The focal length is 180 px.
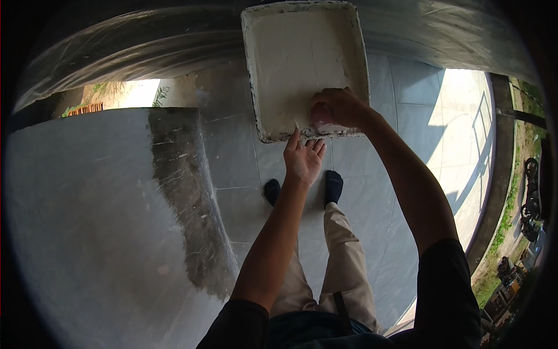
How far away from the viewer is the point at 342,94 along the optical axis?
0.287 meters

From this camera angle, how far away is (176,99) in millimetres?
892

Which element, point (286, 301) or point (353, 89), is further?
point (286, 301)

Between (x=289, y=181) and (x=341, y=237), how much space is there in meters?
0.450

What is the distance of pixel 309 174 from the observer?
36.5 cm

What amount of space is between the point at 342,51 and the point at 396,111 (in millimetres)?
648

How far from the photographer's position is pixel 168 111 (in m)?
0.633

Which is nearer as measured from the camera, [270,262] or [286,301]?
[270,262]

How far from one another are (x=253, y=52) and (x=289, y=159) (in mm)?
278

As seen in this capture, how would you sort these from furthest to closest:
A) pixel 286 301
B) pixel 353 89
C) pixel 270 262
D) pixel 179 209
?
pixel 179 209, pixel 286 301, pixel 353 89, pixel 270 262

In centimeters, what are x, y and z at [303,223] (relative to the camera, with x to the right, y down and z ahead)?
(15.1, 27.1, 104.3)

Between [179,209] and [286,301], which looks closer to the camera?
[286,301]

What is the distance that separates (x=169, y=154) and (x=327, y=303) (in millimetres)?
796

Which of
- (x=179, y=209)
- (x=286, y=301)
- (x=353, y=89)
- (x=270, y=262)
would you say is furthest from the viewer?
(x=179, y=209)

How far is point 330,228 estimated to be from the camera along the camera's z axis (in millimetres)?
736

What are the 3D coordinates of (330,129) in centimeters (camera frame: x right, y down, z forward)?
(12.3, -11.7, 39.8)

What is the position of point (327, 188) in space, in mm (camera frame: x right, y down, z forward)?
(261, 50, 925)

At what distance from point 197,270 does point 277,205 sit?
27.15 inches

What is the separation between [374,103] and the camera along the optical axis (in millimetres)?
762

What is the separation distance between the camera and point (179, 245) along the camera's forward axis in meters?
0.650

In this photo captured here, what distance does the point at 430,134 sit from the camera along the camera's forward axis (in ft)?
2.493

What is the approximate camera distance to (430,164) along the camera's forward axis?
2.681ft

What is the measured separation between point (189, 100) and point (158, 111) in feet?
1.308
